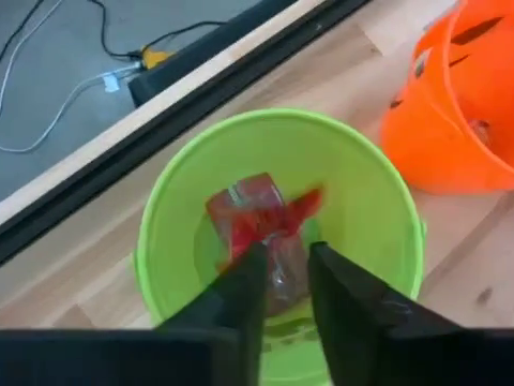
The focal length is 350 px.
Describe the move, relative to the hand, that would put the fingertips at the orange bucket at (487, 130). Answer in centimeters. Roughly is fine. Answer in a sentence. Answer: Seen from the gripper's frame, the fingertips reach the orange bucket at (487, 130) by moving 20 cm right, 0 cm up and 22 cm forward.
